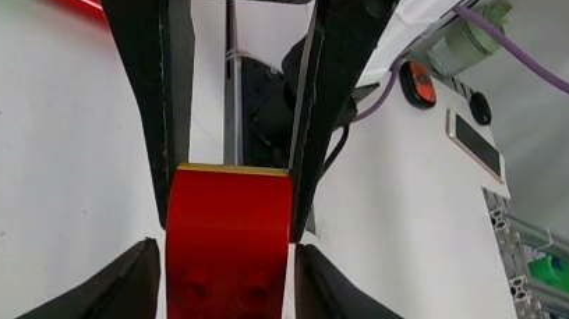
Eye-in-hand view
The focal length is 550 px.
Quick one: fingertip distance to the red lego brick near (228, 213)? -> 17 millimeters in a straight line.
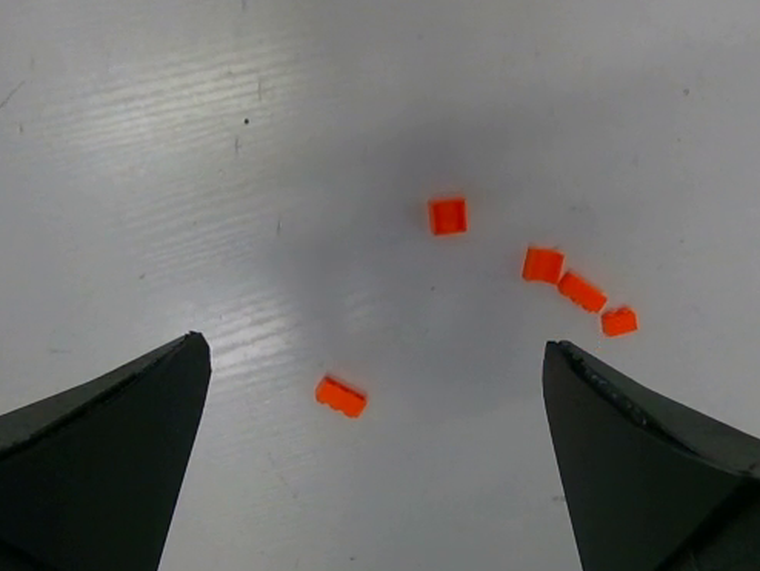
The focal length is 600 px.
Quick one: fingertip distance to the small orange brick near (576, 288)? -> 181 millimeters in a straight line.
